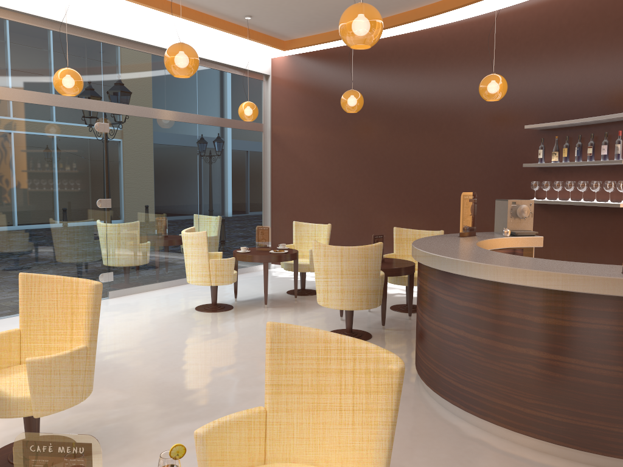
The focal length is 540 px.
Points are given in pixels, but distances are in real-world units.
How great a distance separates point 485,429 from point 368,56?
20.9 feet

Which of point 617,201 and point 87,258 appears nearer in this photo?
point 617,201

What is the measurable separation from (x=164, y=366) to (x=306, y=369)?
283cm

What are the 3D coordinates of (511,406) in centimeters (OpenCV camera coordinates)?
(122, 105, 329)

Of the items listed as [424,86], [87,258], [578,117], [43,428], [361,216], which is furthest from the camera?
[361,216]

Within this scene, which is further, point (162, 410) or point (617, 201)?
point (617, 201)

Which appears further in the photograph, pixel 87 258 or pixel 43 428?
pixel 87 258

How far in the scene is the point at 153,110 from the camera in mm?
7726

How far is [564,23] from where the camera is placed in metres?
6.08

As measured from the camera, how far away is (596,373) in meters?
2.98

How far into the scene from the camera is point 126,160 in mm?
7432

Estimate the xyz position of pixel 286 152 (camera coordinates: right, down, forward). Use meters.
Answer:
(-0.45, -1.43, 9.56)

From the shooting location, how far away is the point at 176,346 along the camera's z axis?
5221 millimetres

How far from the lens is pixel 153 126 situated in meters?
7.76

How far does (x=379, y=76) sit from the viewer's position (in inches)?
327

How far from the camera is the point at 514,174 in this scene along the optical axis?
6.77 metres

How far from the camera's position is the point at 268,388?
218 centimetres

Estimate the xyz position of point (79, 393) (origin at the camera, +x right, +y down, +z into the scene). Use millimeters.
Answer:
(-1290, 891, 3000)

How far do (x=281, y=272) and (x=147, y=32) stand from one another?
4.46 meters

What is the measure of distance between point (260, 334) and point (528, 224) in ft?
9.55

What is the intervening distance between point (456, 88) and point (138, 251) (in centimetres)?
500

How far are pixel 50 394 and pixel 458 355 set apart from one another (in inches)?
97.8

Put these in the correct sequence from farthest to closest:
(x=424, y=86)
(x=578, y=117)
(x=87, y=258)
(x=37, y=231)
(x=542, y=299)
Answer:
(x=424, y=86) → (x=87, y=258) → (x=37, y=231) → (x=578, y=117) → (x=542, y=299)
